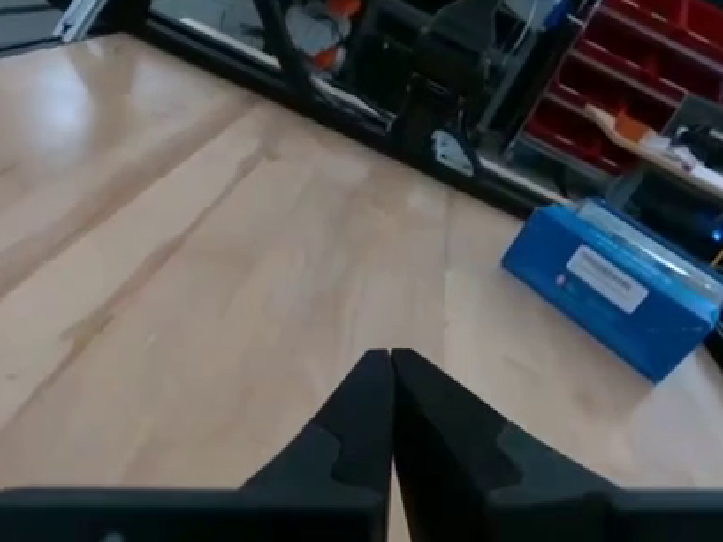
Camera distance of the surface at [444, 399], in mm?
81 millimetres
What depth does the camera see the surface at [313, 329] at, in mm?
341 millimetres
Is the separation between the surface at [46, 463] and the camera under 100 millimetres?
no
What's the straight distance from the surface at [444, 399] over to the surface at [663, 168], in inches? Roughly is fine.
94 inches
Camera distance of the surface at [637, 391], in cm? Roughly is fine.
46 centimetres
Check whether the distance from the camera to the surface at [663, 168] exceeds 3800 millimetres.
no
